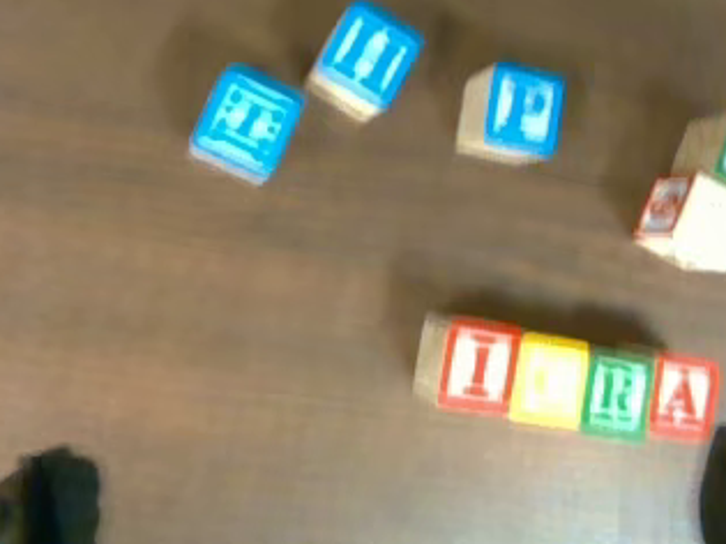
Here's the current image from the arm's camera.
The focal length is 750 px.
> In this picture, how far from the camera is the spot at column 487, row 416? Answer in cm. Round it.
32 cm.
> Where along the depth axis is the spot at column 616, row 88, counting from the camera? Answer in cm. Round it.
33 cm.
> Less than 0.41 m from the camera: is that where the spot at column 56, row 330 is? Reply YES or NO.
YES.
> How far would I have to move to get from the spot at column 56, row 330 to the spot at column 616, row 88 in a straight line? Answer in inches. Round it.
10 in.
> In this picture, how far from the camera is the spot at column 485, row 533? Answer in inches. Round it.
13 in.
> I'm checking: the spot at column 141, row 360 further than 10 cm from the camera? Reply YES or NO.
YES.
